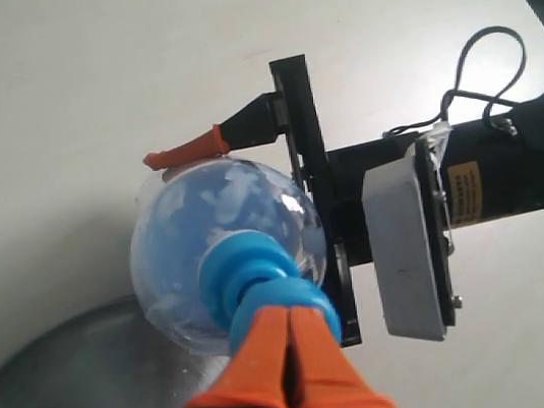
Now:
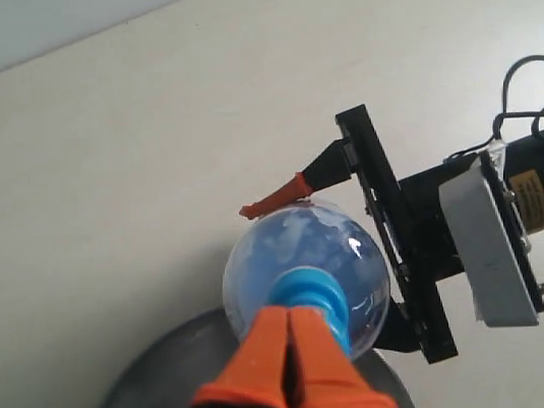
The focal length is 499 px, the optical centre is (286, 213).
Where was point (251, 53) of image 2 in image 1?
[157, 17]
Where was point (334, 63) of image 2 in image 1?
[250, 39]
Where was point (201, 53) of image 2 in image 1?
[96, 10]
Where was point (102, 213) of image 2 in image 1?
out of view
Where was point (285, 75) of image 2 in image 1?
[196, 47]
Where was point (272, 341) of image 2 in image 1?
on the gripper
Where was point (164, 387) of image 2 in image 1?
out of view
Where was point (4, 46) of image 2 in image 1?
out of view
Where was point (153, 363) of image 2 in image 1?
[25, 382]
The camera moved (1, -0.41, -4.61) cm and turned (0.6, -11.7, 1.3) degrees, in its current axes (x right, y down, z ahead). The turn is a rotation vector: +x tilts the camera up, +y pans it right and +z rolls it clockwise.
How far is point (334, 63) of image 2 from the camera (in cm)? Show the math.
Match in image 1: (250, 39)
Lens distortion: small
With the camera's turn undone = (250, 39) rotated by (-0.6, 11.7, -1.3) degrees = (348, 44)
Disparity in y = 44 - 63 = -19 px
Pixels from centre = 44 - 213 = -169 px
Depth = (focal length * move down - pixels from centre * move ahead) / disparity = (499 * (-0.41) - (-169) * (-4.61)) / (-19) = (-204.59 - 779.09) / (-19) = -983.68 / (-19) = 51.8 cm
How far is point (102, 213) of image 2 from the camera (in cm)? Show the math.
Match in image 1: out of view, so can't triangulate
Estimated depth: about 40.5 cm
